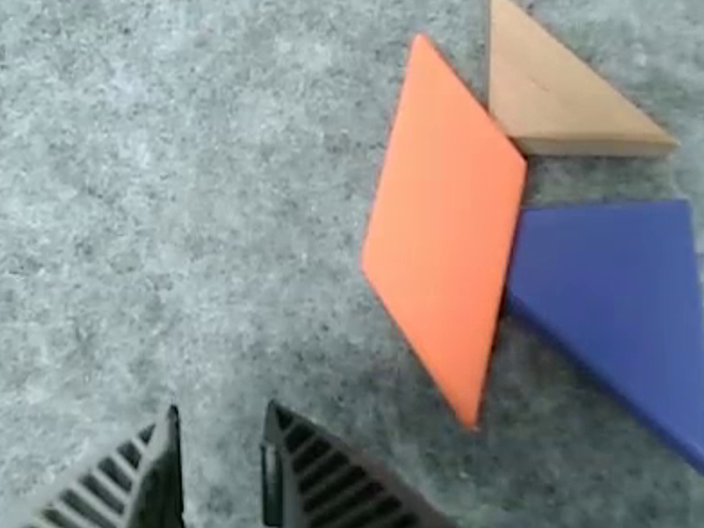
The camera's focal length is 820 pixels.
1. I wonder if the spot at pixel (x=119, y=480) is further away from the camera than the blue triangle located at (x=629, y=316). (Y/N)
N
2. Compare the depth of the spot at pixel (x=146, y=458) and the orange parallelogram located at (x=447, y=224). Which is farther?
The orange parallelogram located at (x=447, y=224)
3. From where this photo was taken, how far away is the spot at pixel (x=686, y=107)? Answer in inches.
6.3 inches
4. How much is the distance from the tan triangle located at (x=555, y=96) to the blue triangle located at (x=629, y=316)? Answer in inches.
1.6 inches
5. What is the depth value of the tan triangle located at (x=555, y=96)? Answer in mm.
157 millimetres
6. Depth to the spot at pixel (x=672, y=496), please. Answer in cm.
14.6 centimetres
